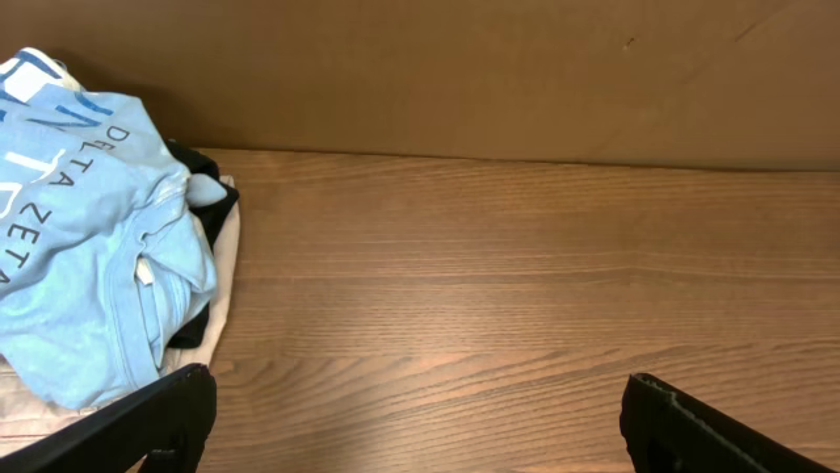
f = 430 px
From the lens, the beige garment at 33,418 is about 32.7 cm away.
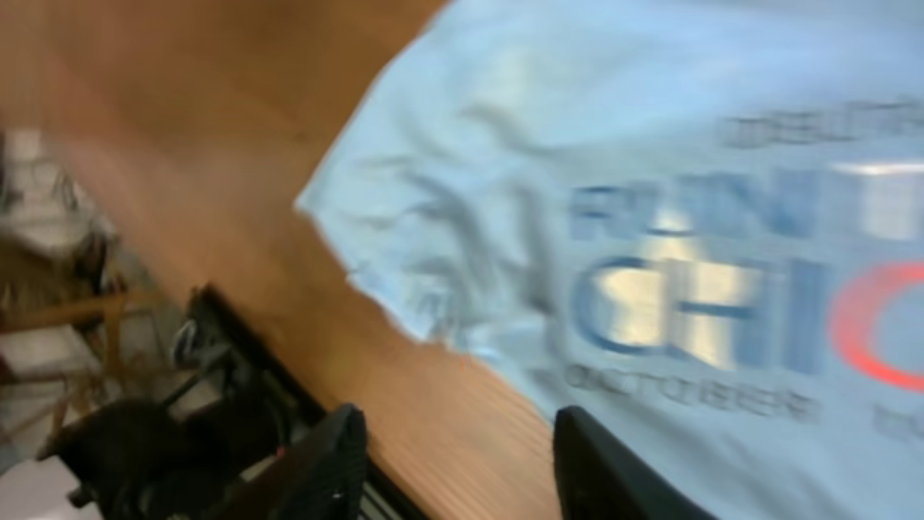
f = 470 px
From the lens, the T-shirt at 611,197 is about 26.0 cm away.
